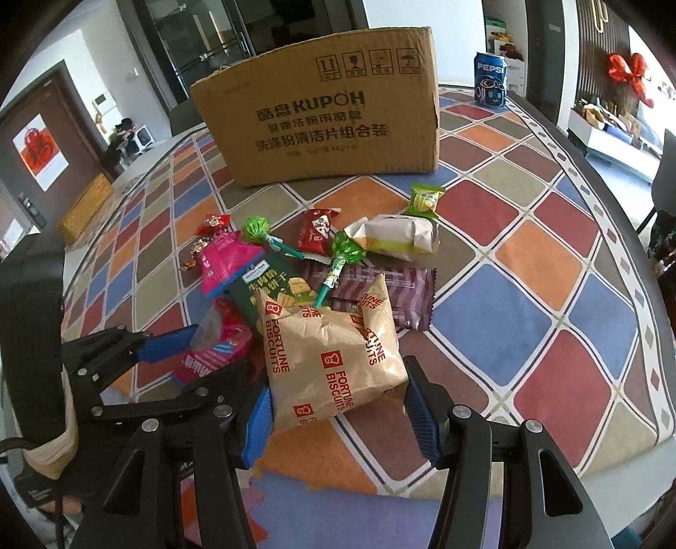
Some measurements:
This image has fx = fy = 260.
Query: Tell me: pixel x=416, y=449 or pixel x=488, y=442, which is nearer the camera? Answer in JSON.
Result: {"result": "pixel x=488, y=442"}
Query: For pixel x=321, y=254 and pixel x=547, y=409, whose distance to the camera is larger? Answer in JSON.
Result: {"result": "pixel x=321, y=254"}
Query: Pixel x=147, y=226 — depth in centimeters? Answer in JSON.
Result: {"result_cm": 32.9}
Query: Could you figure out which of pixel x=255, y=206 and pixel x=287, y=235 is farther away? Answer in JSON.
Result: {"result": "pixel x=255, y=206"}
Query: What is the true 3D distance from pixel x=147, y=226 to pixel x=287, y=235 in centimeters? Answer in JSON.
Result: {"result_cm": 29.2}
